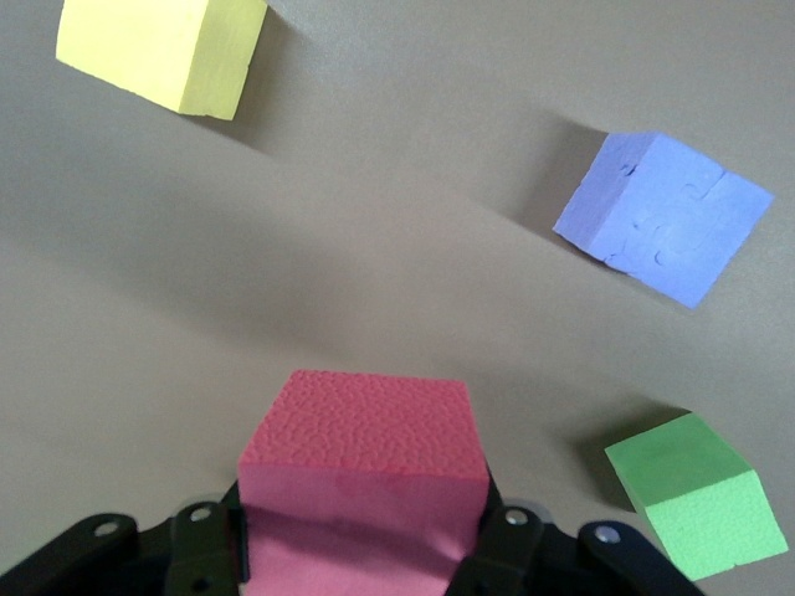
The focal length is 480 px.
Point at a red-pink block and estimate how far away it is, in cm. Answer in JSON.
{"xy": [363, 474], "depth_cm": 11.3}
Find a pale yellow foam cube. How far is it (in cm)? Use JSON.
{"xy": [178, 52], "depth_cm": 20.5}
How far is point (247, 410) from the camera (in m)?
0.325
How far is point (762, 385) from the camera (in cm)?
29.8
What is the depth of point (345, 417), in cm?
13.7
